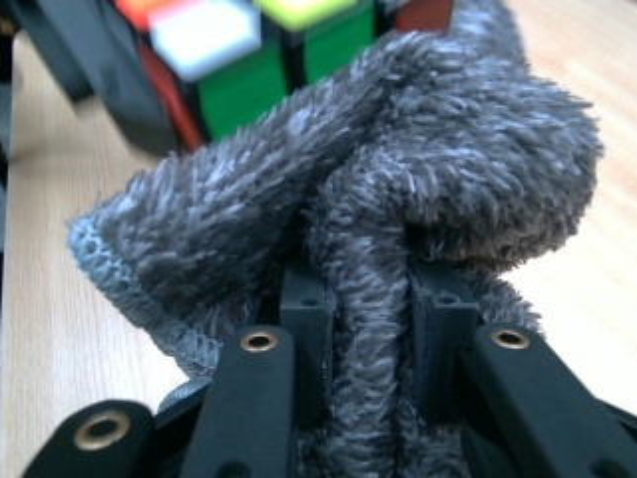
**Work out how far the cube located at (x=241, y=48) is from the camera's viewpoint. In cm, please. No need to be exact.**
roughly 10 centimetres

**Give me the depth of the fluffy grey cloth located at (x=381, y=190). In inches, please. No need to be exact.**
roughly 3 inches

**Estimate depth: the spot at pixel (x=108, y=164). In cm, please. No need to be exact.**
roughly 28 centimetres

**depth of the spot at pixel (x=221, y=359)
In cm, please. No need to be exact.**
roughly 6 centimetres

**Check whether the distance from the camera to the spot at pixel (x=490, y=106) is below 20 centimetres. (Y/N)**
Y

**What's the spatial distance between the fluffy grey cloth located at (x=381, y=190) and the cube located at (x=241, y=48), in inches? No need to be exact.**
roughly 2 inches

